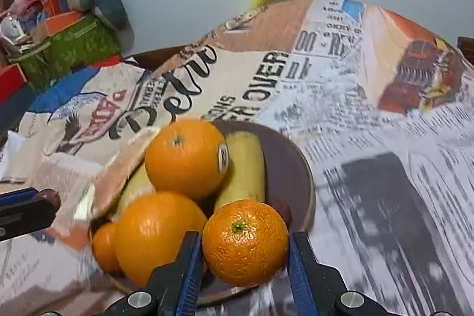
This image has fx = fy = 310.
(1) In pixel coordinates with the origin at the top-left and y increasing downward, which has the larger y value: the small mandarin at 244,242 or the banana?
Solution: the small mandarin
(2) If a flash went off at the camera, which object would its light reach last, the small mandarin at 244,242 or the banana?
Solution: the banana
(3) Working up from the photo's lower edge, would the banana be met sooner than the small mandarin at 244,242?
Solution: no
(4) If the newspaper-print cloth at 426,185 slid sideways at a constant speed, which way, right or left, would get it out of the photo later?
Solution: left
